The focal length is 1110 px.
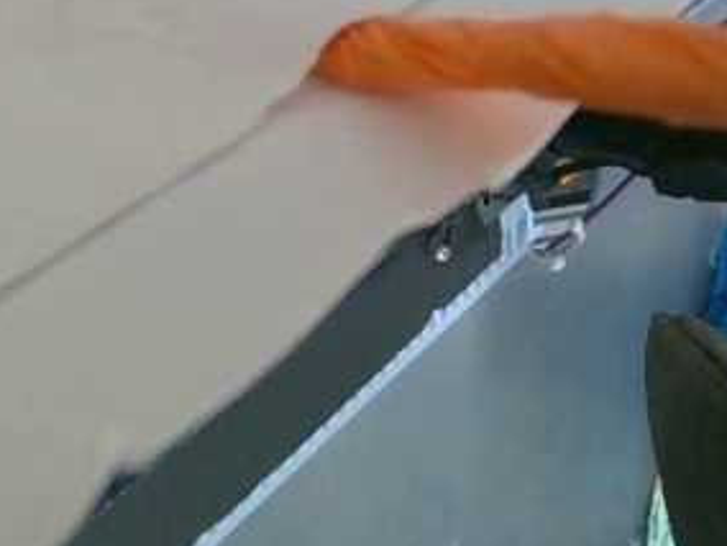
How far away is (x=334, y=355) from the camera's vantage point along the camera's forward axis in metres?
0.515

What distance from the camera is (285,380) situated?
0.492 meters

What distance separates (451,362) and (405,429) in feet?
0.154

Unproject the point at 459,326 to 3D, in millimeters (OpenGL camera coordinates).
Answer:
(52, -28, -606)

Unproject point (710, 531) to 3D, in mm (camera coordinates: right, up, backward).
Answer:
(38, -28, -126)

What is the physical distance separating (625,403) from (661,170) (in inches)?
12.71

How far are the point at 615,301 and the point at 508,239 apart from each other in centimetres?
18.2

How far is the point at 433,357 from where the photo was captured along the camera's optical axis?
591 millimetres

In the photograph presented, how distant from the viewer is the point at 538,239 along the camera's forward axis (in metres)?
0.651

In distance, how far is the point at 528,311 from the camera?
66.7 cm

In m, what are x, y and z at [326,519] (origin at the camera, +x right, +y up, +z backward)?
(-0.019, -0.120, -0.554)

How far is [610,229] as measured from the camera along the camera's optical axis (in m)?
0.733

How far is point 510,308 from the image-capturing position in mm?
650

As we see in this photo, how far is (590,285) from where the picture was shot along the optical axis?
73.2cm

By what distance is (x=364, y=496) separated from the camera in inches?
22.64
